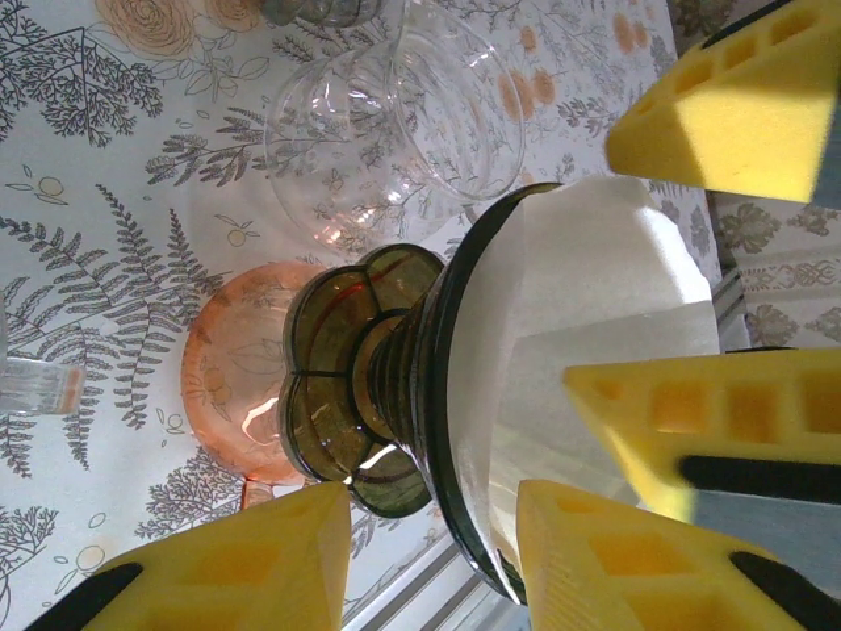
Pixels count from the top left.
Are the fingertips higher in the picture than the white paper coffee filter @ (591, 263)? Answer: no
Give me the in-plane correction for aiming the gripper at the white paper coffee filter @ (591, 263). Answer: 33 millimeters right, 35 millimeters up
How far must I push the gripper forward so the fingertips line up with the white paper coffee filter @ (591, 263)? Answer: 32 millimeters
